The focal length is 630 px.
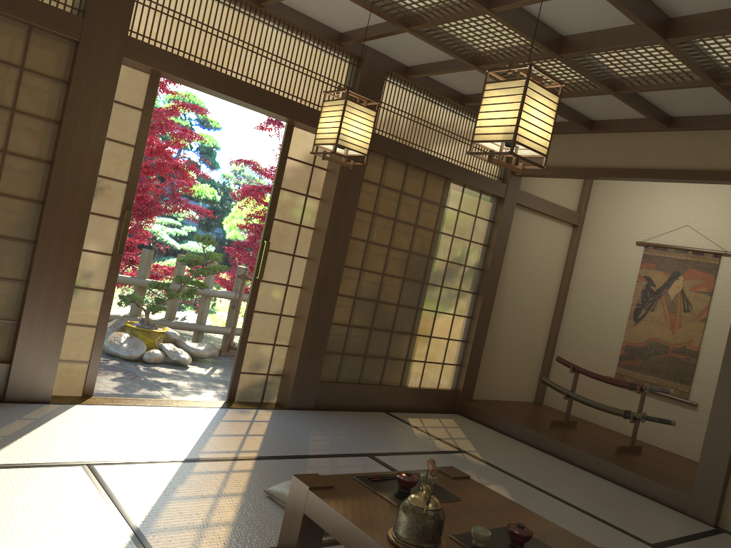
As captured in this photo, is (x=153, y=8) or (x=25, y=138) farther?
(x=153, y=8)

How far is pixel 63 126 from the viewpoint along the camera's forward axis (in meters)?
3.81

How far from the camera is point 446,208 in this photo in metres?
6.01

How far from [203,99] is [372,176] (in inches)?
254

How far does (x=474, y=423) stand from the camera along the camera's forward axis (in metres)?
6.10

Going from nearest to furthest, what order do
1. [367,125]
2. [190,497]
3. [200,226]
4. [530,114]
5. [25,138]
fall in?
[530,114], [190,497], [367,125], [25,138], [200,226]

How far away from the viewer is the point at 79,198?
12.9 ft

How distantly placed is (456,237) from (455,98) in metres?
1.30

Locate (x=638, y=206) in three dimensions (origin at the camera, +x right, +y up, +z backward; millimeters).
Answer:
(2930, 724, -6794)

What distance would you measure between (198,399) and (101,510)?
249cm

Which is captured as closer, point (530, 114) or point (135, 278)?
point (530, 114)

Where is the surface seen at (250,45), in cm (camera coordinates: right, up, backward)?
(-83, 165, -456)

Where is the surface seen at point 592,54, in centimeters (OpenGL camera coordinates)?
(150, 145, -418)

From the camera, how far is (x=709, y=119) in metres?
4.94

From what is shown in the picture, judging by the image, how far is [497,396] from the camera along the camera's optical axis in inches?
271

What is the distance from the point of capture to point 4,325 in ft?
12.6

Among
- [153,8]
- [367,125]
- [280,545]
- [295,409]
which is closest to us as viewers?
[280,545]

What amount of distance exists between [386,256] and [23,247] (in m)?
2.89

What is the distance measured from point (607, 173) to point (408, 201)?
1.76 meters

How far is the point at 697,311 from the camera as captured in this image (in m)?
6.13

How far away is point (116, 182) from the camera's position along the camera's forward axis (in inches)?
167

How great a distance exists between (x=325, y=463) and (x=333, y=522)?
1582 mm

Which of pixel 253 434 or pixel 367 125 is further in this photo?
pixel 253 434
